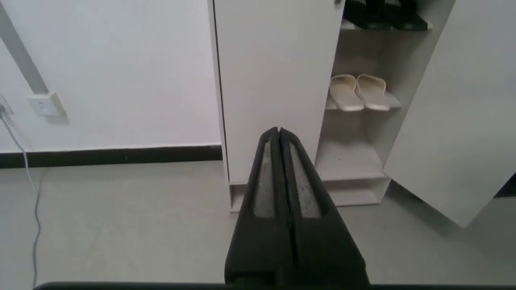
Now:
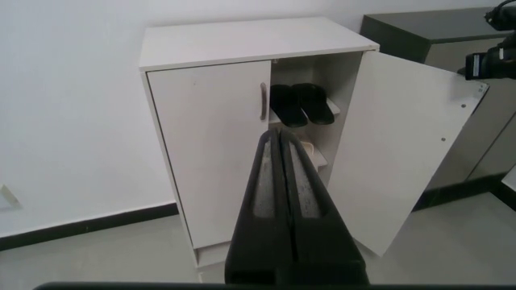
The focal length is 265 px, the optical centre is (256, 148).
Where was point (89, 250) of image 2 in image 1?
[124, 179]
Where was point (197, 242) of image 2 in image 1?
[237, 175]
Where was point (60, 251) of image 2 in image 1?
[98, 176]
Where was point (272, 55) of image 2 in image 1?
out of view
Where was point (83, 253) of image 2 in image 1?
[118, 181]
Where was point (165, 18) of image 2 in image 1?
out of view
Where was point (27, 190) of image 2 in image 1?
[75, 102]
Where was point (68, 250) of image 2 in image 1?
[105, 177]
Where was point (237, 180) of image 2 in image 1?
[295, 91]
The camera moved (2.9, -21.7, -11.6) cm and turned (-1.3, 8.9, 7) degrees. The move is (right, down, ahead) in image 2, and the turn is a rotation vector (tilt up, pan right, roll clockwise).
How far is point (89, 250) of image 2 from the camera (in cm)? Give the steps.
In image 1: (124, 179)
Lens distortion: small
With the camera's turn undone = (124, 179) rotated by (1.3, -8.9, -7) degrees = (74, 196)
Shift in y = 196 - 250 = -54 px
Pixels from centre = 196 - 148 = 48 px
Depth = (focal length * move down - pixels from centre * move ahead) / shift = (265 * (-21.7) - 48 * (-11.6)) / (-54) = (-5750.5 - (-556.8)) / (-54) = -5193.7 / (-54) = 96.2 cm
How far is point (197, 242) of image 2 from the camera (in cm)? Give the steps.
In image 1: (237, 175)
Lens distortion: small
With the camera's turn undone = (237, 175) rotated by (1.3, -8.9, -7) degrees = (198, 174)
Shift in y = 174 - 242 = -68 px
Pixels from centre = 174 - 148 = 26 px
Depth = (focal length * move down - pixels from centre * move ahead) / shift = (265 * (-21.7) - 26 * (-11.6)) / (-68) = (-5750.5 - (-301.6)) / (-68) = -5448.9 / (-68) = 80.1 cm
